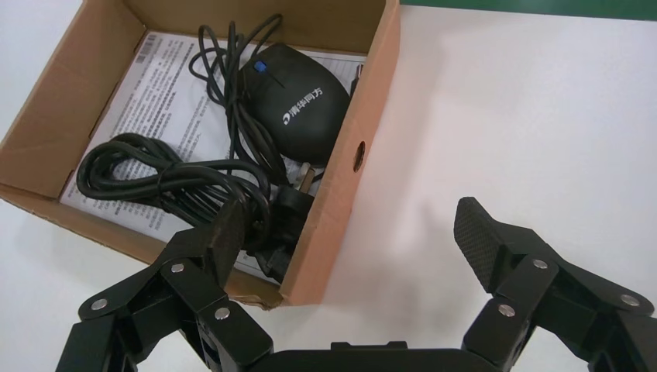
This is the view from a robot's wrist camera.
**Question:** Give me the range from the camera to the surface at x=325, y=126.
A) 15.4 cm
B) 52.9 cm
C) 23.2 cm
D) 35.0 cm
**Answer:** C)

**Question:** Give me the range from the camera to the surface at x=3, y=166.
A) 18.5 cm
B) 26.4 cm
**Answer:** B)

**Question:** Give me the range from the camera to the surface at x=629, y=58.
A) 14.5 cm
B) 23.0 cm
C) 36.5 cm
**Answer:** B)

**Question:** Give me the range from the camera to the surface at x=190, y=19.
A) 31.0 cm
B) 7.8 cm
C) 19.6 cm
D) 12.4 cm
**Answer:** A)

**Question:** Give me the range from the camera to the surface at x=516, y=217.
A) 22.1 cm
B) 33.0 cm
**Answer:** A)

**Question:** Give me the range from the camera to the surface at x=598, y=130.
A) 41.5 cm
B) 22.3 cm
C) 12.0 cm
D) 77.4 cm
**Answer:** B)

